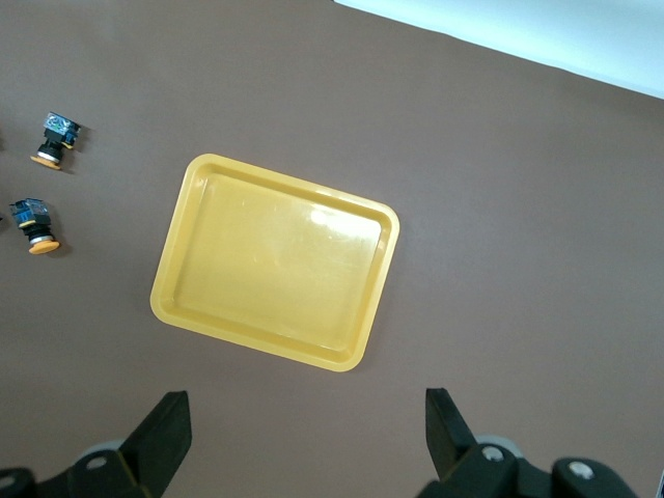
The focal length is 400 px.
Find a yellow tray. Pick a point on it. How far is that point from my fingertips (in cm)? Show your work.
Where the fingertips would meet: at (307, 396), depth ≈ 16.4 cm
Yellow tray: at (275, 261), depth ≈ 63.1 cm
Forward = object depth - fingertip depth = 63.1 - 16.4 = 46.7 cm
Right of the fingertips ≈ -8.2 cm
Down from the fingertips ≈ -4.2 cm
Straight-line distance = √(forward² + right² + down²) = √(46.7² + (-8.2)² + (-4.2)²) = 47.6 cm
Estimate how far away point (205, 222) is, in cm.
62.8
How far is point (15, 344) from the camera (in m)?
0.625
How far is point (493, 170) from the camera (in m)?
0.633
